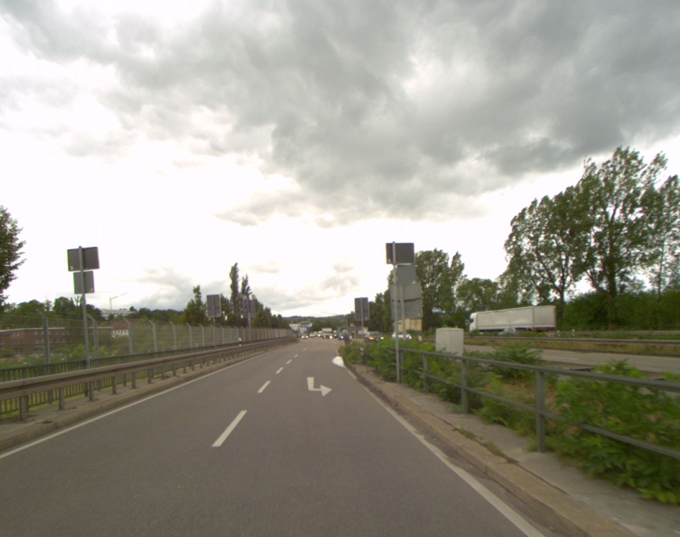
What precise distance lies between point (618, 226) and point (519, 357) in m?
53.0

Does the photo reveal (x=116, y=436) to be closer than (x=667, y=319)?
Yes

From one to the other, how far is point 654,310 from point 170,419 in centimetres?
7408

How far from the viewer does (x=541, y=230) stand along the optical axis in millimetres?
72541

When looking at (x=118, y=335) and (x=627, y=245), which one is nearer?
(x=118, y=335)

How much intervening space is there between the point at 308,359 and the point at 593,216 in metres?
47.3

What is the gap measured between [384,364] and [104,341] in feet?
29.4

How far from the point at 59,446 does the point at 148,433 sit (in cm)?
144

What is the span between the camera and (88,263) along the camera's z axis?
11169 mm

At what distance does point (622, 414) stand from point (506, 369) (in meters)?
8.93

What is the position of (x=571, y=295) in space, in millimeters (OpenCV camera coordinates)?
(36581, 5074, 75136)

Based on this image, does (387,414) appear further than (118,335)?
No

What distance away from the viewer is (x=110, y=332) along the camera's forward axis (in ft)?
43.2

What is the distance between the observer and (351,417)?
348 inches

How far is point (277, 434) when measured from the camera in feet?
23.4

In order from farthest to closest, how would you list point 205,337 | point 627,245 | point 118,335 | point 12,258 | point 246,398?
point 627,245 → point 205,337 → point 118,335 → point 246,398 → point 12,258

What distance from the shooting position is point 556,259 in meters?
71.2

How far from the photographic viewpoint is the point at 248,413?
9.18 meters

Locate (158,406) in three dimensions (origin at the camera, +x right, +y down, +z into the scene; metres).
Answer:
(-4.71, 3.53, 10.51)

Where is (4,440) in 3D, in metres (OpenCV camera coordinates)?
(-5.60, 2.83, 6.42)

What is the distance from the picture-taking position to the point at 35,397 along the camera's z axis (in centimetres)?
755

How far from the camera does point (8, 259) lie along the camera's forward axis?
862 cm

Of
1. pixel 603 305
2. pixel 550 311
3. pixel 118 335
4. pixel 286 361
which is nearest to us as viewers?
pixel 118 335
